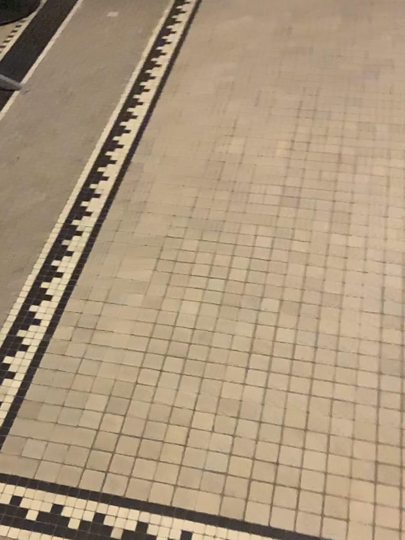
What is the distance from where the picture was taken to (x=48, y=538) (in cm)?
131

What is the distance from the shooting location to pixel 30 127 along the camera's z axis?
231 cm

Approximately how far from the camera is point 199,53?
8.70ft

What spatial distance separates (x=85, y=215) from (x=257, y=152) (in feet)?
1.76

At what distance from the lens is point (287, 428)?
150 cm

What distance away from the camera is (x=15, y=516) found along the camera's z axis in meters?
1.34

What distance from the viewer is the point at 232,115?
235 cm

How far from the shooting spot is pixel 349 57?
2.62 meters

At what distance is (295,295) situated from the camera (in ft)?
5.83

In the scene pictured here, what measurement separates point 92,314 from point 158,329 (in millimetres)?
157

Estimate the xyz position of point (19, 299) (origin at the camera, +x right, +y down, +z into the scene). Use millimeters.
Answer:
(-420, 68, 1756)

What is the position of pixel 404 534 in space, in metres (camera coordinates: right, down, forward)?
(0.34, 0.45, 1.34)

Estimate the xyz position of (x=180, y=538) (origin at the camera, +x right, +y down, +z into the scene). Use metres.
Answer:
(-0.04, 0.46, 1.32)

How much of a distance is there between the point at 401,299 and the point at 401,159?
0.56 metres

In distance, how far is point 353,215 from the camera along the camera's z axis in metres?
2.00

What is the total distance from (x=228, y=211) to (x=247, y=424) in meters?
0.67
